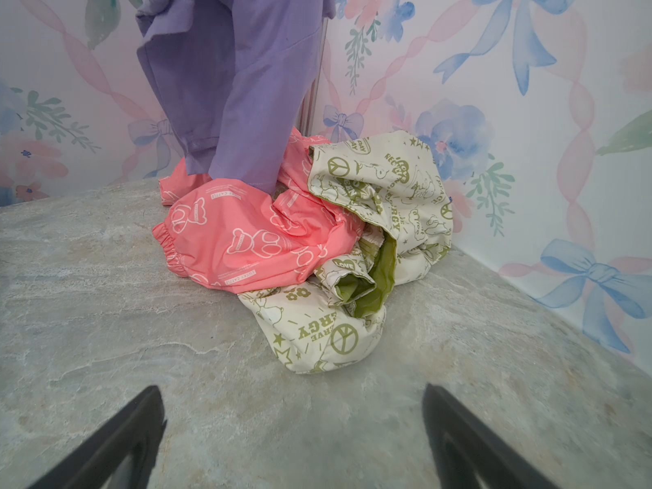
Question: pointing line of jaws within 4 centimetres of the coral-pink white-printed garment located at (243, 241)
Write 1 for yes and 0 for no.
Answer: 0

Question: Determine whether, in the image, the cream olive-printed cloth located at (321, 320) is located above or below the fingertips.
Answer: above

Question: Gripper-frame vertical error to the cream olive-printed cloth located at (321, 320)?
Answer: 11.2 centimetres down

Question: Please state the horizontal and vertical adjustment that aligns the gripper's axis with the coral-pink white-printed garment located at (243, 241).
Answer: 5.8 centimetres to the left, 5.7 centimetres down

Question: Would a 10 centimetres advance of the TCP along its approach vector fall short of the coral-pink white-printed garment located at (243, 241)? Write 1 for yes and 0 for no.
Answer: 1

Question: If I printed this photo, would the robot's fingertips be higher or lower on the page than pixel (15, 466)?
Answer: higher

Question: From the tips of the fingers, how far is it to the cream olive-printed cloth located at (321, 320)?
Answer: 20.2 centimetres

